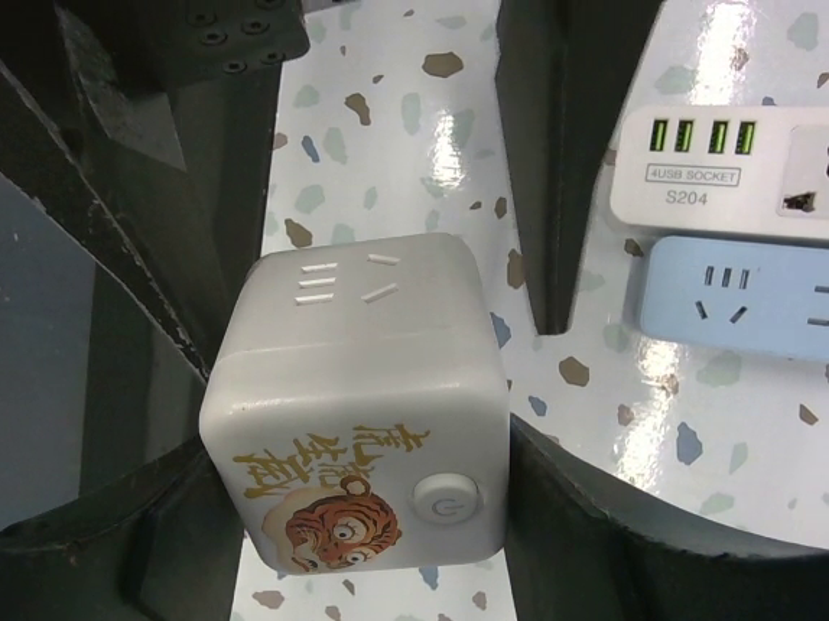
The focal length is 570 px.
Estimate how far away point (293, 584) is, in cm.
33.7
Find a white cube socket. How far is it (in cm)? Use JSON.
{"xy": [356, 410], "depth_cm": 9.8}
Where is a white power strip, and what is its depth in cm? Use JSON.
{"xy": [718, 169], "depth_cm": 22.3}
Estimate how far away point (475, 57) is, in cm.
27.8
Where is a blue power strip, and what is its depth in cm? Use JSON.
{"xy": [728, 295], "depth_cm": 22.9}
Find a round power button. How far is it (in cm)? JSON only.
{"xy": [445, 498], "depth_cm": 10.8}
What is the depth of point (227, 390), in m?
0.102
